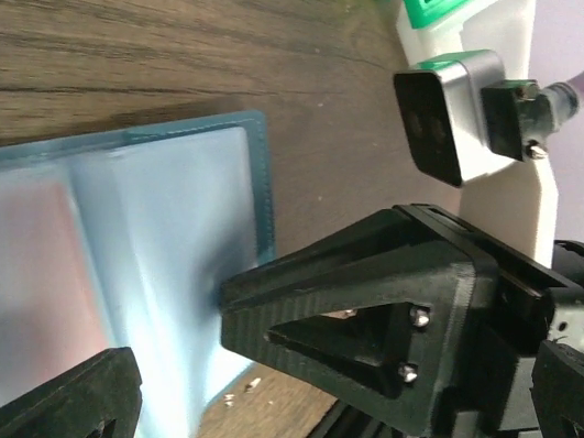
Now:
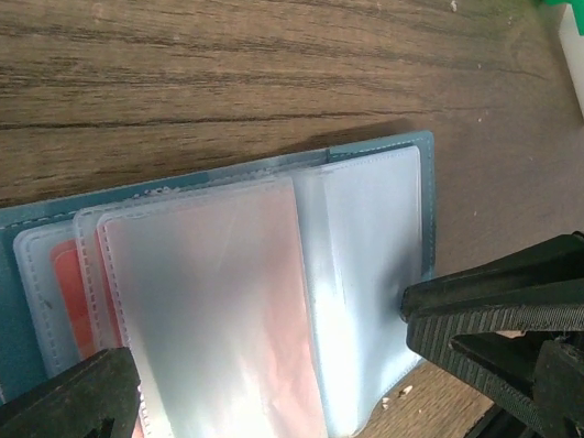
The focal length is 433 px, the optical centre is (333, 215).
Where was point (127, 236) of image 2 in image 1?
out of view
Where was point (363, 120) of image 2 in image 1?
[183, 98]
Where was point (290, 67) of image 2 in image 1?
[81, 32]
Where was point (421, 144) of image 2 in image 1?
[249, 125]
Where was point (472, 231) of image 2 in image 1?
[317, 216]
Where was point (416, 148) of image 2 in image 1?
[242, 129]
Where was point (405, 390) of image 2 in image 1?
[252, 383]
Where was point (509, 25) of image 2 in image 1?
[347, 13]
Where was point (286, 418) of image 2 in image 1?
hidden
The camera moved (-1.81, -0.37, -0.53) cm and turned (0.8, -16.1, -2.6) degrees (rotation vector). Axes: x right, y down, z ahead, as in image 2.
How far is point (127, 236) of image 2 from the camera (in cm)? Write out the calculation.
Match in image 1: out of view, so can't triangulate
Depth ≈ 9.4 cm
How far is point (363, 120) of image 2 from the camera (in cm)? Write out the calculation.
Match in image 1: (183, 98)
Lens distortion: small
Corrected for the turn = (183, 98) rotated by (-0.8, 16.1, 2.6) degrees = (315, 107)
Parallax in x = 315 − 363 = -48 px
Pixels from centre = 315 − 333 = -18 px
Depth = (focal length × move right − pixels from centre × move ahead) / parallax = (433 × (-1.81) − (-18) × (-0.53)) / (-48) = (-783.73 − 9.54) / (-48) = -793.27 / (-48) = 16.5 cm
